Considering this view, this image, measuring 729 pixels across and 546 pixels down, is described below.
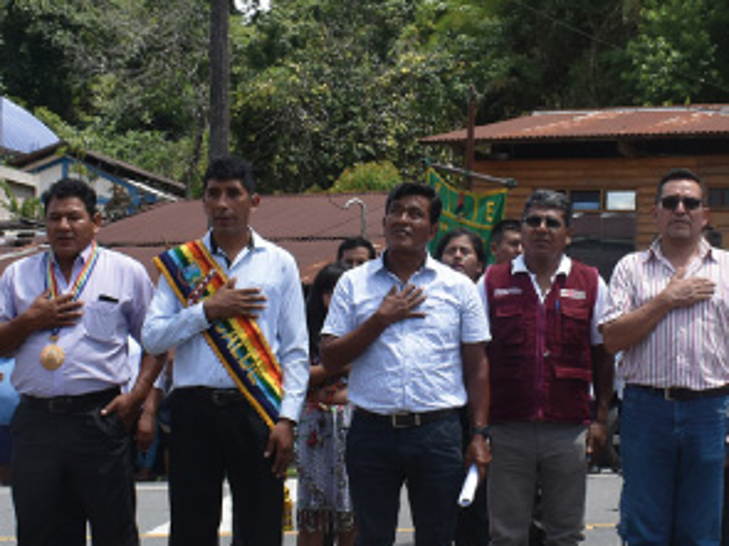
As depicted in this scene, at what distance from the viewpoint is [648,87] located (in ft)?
99.4

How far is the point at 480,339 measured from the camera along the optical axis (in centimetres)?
598

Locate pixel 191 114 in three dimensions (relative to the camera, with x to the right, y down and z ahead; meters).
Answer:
(-4.79, -4.42, 38.83)

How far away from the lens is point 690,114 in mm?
21458

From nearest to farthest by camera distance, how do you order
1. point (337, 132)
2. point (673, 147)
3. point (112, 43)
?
1. point (673, 147)
2. point (337, 132)
3. point (112, 43)

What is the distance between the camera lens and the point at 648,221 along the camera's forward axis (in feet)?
68.9

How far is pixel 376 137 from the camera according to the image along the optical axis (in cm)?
3135

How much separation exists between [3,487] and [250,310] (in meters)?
10.4

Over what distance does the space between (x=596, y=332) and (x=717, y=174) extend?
15097mm

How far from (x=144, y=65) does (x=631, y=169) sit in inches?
859

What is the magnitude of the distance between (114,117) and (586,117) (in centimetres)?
2250

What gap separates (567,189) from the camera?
2176cm

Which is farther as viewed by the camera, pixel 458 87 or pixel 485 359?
pixel 458 87

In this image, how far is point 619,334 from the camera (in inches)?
228

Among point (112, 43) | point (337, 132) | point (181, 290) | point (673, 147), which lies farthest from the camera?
point (112, 43)

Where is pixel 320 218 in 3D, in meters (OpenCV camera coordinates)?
(-0.66, -0.83, 21.08)

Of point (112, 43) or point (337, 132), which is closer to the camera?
point (337, 132)

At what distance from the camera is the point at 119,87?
41.4m

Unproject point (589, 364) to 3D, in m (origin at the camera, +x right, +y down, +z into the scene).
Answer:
(1.02, 0.41, 6.23)

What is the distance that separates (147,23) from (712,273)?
121ft

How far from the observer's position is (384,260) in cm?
607

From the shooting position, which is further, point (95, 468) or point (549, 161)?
point (549, 161)

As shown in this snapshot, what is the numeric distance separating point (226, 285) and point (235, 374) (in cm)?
39
